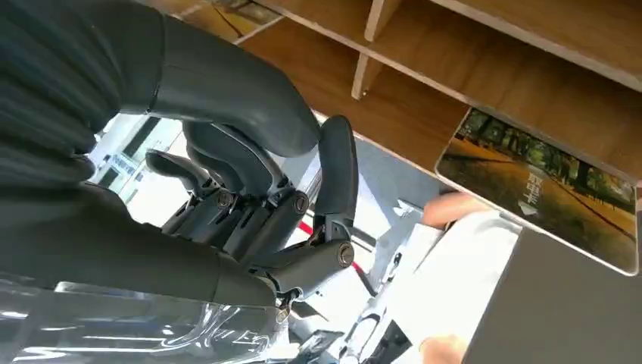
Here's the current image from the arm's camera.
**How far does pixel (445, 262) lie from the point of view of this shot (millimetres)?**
883

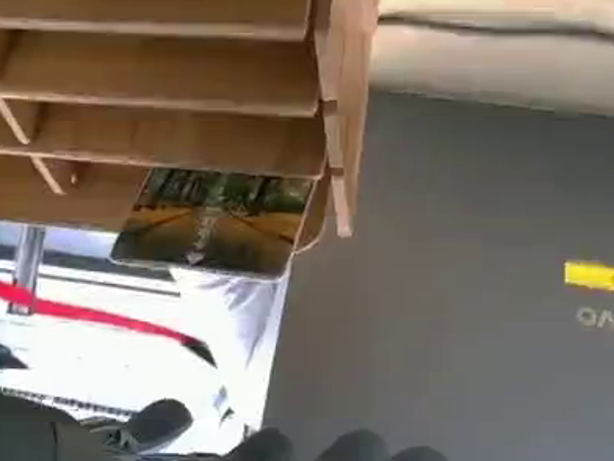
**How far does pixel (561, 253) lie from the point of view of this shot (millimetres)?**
377

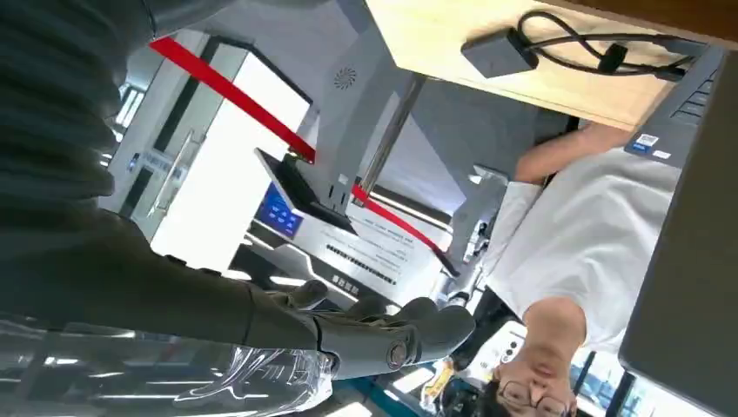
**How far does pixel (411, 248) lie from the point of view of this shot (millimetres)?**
7555

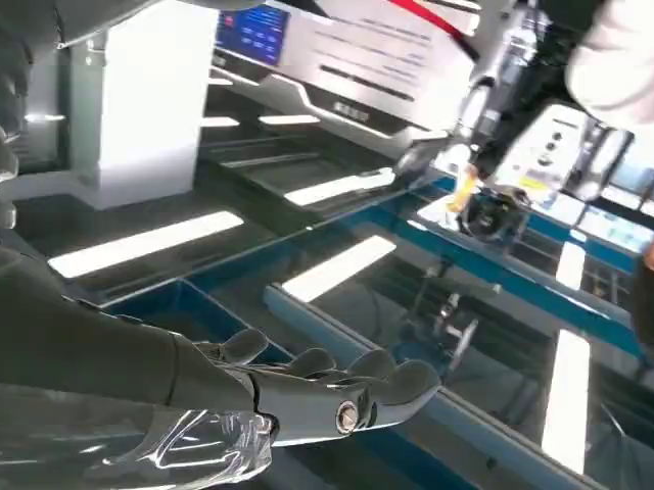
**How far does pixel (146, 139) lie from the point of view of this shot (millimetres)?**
3470

